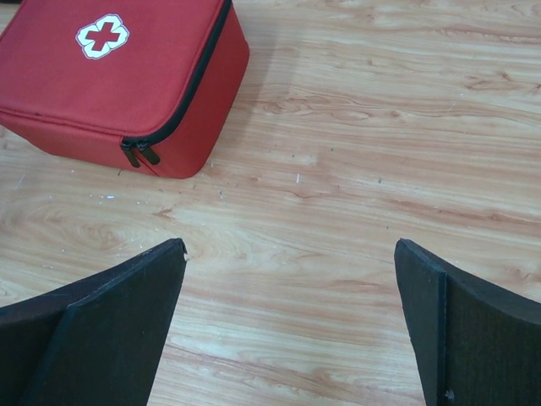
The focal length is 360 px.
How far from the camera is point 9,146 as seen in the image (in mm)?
512

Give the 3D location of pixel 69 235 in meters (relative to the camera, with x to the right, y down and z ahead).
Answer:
(-0.233, 0.038, 0.445)

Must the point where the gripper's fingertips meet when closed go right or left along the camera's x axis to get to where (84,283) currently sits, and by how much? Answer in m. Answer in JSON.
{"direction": "left", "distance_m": 0.057}

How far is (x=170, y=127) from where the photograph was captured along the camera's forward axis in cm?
36.0

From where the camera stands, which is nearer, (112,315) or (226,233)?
(112,315)

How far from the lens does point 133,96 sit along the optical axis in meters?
0.37

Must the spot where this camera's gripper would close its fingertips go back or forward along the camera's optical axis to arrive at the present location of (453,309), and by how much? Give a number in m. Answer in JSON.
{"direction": "back", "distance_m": 0.061}

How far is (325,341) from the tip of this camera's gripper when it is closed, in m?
0.23

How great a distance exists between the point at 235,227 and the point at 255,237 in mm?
26

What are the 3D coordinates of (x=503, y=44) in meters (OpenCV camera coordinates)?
(0.290, -0.197, 0.423)

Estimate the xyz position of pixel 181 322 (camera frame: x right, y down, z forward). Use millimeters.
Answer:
(-90, 123, 382)

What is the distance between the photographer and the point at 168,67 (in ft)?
1.24

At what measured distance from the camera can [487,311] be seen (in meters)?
0.07

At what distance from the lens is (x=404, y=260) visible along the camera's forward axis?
5.18 inches

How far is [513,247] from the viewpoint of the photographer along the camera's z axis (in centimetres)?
34.0

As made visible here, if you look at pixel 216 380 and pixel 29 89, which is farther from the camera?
pixel 29 89

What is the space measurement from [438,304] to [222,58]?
0.39 m

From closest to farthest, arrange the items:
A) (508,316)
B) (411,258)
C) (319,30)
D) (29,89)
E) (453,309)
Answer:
(508,316)
(453,309)
(411,258)
(29,89)
(319,30)

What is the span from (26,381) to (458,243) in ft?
1.20

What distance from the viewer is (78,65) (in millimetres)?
404

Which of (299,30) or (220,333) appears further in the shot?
(299,30)

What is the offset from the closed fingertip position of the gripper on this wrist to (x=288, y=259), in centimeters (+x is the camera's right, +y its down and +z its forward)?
(1.2, 4.0, 23.3)

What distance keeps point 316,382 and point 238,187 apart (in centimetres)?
22.0

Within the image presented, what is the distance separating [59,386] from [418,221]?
1.154 ft

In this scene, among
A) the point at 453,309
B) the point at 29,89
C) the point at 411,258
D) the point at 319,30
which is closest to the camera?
the point at 453,309

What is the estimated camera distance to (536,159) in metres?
0.36

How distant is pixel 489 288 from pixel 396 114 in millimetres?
363
